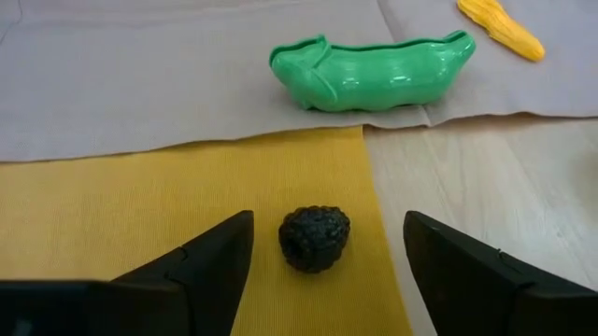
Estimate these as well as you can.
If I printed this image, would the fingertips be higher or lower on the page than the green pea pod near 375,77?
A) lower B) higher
A)
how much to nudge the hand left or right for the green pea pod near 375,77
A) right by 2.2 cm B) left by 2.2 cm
A)
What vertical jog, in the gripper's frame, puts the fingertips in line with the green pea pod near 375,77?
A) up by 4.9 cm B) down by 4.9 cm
A)
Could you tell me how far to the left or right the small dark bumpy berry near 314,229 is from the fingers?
Left by 0.6 cm
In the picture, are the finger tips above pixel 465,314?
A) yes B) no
A)
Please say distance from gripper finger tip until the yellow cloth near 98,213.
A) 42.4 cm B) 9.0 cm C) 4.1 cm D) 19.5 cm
B)
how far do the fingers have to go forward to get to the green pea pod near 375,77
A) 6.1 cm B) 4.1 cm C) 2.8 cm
B)
